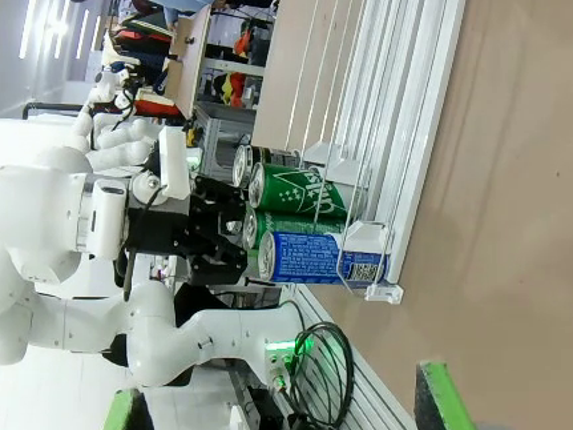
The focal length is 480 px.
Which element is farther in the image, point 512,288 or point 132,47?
point 132,47

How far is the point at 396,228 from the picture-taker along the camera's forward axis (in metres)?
0.512

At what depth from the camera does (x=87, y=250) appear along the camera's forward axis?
0.478 m

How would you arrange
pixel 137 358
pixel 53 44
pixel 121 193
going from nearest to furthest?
1. pixel 121 193
2. pixel 137 358
3. pixel 53 44

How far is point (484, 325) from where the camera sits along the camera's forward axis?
0.380 meters

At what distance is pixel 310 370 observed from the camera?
1027 millimetres

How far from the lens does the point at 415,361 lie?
465 millimetres

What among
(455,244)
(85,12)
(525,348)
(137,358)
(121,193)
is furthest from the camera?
(85,12)

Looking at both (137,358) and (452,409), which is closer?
(452,409)

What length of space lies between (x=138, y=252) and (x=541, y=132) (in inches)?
16.36

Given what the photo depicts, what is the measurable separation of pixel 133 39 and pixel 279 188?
3.878m

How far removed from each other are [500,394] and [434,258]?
6.04 inches

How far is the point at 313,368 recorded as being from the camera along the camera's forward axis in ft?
3.353

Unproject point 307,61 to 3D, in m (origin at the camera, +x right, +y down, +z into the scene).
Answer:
(0.036, -0.278, 0.848)

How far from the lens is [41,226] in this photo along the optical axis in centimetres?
47.0

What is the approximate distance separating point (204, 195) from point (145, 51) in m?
3.729

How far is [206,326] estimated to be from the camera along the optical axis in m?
1.008

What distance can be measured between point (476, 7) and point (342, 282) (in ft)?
1.038

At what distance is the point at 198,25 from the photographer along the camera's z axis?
2354 mm

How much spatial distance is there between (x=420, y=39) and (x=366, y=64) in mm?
127

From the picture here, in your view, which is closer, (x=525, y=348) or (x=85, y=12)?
(x=525, y=348)

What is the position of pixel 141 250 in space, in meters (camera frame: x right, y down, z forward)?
(-0.160, 0.038, 0.516)

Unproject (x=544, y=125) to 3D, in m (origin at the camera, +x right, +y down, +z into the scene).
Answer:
(0.201, -0.073, 0.338)
